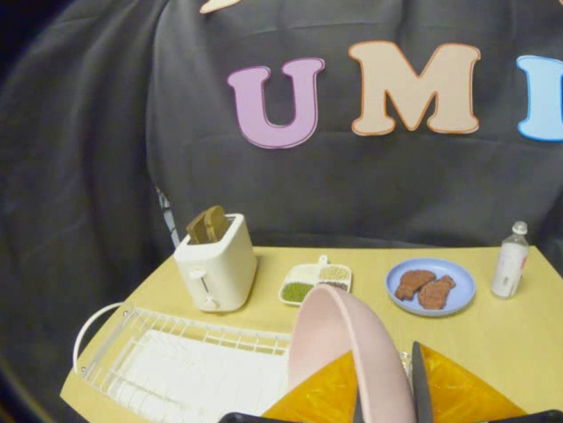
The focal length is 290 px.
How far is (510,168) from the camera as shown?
0.614 metres

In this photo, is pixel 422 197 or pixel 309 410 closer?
pixel 309 410

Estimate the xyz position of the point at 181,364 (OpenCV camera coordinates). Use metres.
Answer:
(-0.225, 0.309, 0.465)

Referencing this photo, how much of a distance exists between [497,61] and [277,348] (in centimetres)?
95.2

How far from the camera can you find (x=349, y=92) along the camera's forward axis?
740 mm

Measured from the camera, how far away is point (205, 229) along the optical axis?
2.187ft

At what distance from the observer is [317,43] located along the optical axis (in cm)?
72.2

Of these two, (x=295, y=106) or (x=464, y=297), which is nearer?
(x=464, y=297)

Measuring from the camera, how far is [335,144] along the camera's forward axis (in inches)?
31.99

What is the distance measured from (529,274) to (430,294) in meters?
0.304

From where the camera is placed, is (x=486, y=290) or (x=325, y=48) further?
(x=325, y=48)

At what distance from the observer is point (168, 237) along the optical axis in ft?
3.524

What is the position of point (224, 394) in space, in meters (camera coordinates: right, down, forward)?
(-0.131, 0.325, 0.387)

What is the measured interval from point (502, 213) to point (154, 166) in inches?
46.26

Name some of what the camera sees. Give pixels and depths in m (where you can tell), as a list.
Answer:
- cream toaster (216,268): 0.580 m
- pink plate (363,363): 0.090 m
- clear plastic bottle (511,261)
- white wire dish rack (178,367)
- tan wooden table (534,349): 0.305 m
- small divided dish (313,281)

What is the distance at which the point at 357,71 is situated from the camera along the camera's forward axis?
71.1cm

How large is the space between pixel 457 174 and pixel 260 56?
73.5 centimetres

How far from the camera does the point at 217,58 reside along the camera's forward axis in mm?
845
